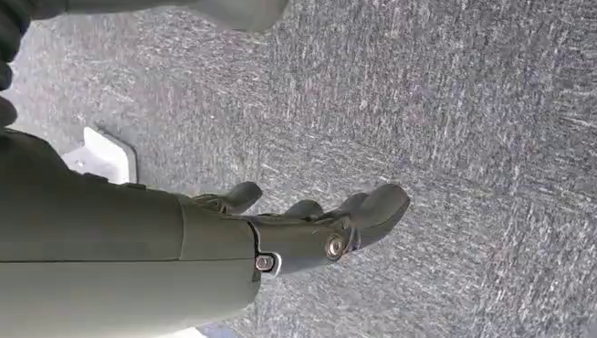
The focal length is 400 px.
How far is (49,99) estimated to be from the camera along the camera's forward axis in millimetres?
1658

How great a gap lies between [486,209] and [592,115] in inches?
8.43

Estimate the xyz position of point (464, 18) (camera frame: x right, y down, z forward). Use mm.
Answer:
(256, -232, 600)

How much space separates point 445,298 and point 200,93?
29.83 inches

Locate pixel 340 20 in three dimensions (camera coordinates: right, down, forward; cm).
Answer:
(7.8, -27.8, 73.0)

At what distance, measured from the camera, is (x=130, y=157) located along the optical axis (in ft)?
4.403

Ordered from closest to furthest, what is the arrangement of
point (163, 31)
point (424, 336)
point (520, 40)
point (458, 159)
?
point (520, 40)
point (458, 159)
point (424, 336)
point (163, 31)

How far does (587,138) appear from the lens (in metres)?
0.551

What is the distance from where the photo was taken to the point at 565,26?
0.526m

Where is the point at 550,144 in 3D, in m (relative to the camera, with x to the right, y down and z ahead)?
(0.375, -0.036, 0.582)

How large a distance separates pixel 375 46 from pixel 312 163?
291mm

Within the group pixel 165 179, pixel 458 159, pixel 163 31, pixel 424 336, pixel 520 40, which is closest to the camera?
pixel 520 40

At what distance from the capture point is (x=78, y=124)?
155.1 centimetres

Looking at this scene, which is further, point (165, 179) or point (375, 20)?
point (165, 179)

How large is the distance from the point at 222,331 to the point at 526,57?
120.7 cm

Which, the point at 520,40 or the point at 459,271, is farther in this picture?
the point at 459,271

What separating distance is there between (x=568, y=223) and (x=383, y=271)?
365 millimetres

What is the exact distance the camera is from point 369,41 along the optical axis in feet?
2.323

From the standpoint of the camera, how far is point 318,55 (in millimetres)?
782

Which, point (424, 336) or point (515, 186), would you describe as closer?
point (515, 186)

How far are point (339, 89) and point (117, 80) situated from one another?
85.2cm

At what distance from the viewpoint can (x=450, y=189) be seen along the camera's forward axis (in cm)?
70.0

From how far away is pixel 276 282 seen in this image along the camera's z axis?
1.088 m
